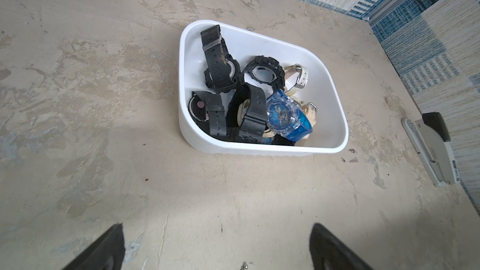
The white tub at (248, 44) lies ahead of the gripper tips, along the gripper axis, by twenty-three centimetres.
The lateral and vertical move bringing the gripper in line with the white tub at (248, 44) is five centimetres right and six centimetres up.
